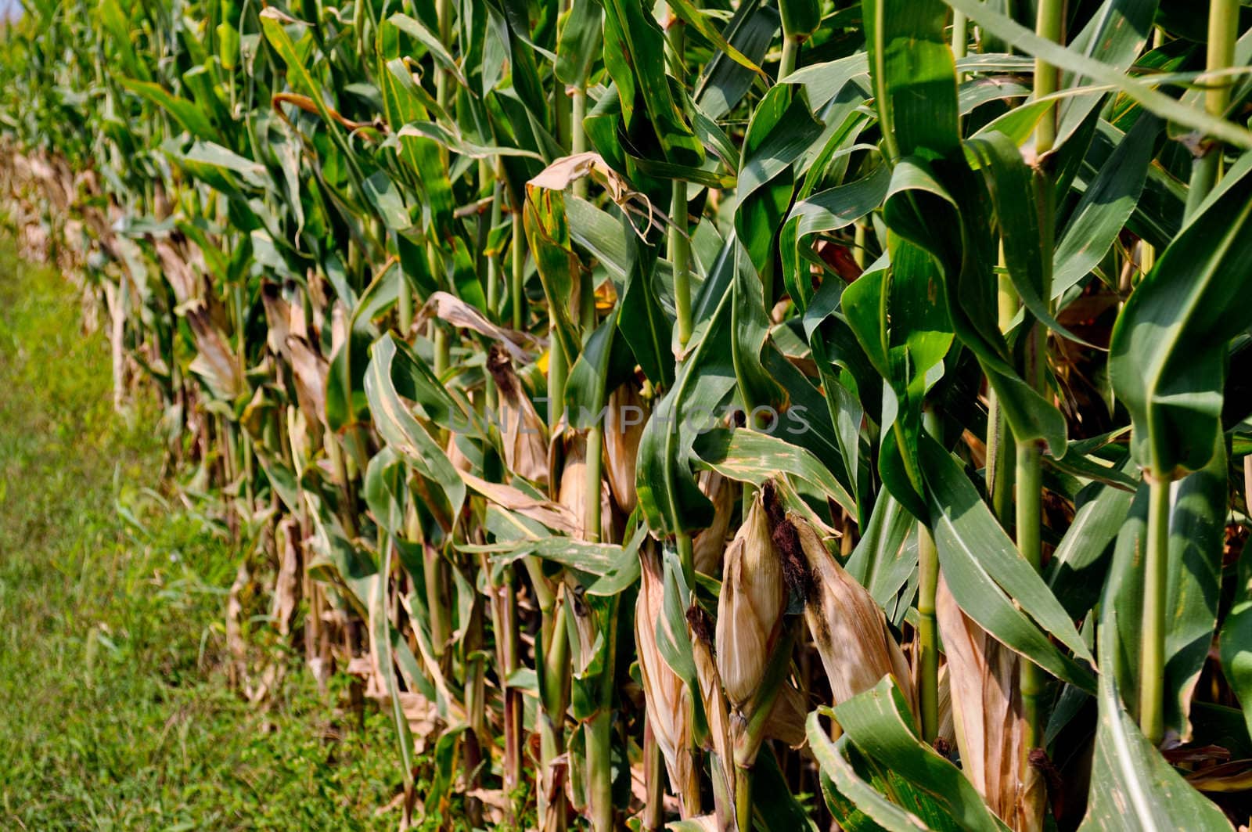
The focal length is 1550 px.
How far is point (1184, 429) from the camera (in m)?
1.23
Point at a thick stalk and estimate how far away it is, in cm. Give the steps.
Pixel: (679, 210)
Endpoints: (676, 19), (681, 345)
Size in the image = √((681 − 676)² + (345 − 19)²) = 326 px
Physical size ≈ 36.2 cm
Distance = focal length × physical size / size in the image = 1550 × 36.2 / 326 = 172.1 cm
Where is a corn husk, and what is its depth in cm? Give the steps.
Pixel: (665, 684)
Endpoints: (640, 552), (688, 815)
Size in the image = √((688 − 640)² + (815 − 552)²) = 267 px
Physical size ≈ 31.3 cm
Distance = focal length × physical size / size in the image = 1550 × 31.3 / 267 = 181.7 cm
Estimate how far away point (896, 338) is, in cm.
142.1
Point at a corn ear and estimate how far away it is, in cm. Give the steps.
Pixel: (844, 618)
Endpoints: (786, 515), (914, 713)
Size in the image = √((914 − 786)² + (713 − 515)²) = 236 px
Physical size ≈ 22.6 cm
Distance = focal length × physical size / size in the image = 1550 × 22.6 / 236 = 148.4 cm
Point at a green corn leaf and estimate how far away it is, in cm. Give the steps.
Pixel: (997, 574)
Endpoints: (922, 441), (1089, 689)
Size in the image = √((1089 − 922)² + (689 − 441)²) = 299 px
Physical size ≈ 26.4 cm
Distance = focal length × physical size / size in the image = 1550 × 26.4 / 299 = 136.9 cm
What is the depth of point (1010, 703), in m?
1.42
